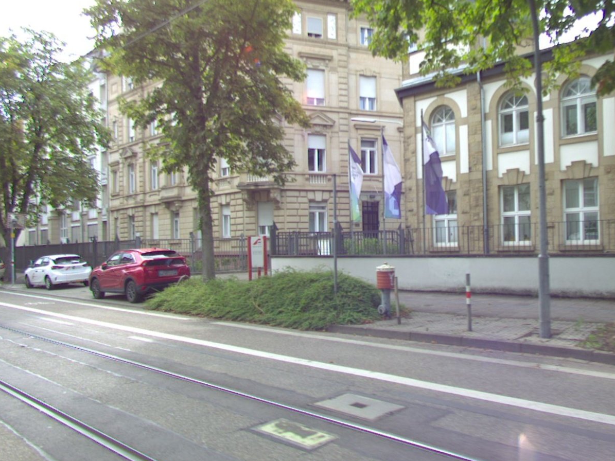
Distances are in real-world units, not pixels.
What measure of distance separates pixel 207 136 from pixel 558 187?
11855 millimetres

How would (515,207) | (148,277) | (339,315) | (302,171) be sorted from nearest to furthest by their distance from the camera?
(339,315) < (148,277) < (515,207) < (302,171)

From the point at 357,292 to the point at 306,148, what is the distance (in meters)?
20.6

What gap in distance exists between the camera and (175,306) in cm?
1414

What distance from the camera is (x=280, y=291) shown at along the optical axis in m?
11.9

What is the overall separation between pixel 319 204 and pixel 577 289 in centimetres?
2058

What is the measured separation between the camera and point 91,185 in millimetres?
26927

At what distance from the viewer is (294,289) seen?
38.4 feet

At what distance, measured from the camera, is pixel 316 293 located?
1083 centimetres

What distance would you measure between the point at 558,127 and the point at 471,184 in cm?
383

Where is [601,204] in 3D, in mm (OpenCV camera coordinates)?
(9800, -856, 16065)

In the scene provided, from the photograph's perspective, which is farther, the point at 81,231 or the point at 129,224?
the point at 81,231

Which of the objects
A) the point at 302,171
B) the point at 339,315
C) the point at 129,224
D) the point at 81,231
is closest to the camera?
the point at 339,315

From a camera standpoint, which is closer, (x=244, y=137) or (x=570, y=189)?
(x=244, y=137)

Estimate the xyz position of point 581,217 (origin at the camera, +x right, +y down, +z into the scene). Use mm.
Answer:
(9477, -452, 16766)

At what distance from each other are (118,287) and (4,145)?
12.2 m

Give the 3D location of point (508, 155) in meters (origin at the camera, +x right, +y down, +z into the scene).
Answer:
(7.58, -2.75, 18.60)

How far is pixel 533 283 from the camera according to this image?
1178 centimetres

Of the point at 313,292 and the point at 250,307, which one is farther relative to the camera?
the point at 250,307

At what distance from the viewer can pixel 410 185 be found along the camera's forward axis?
71.4 feet

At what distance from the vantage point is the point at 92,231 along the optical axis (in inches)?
1859

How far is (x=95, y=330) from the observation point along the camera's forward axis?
11.3 m

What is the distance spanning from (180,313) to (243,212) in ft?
56.3
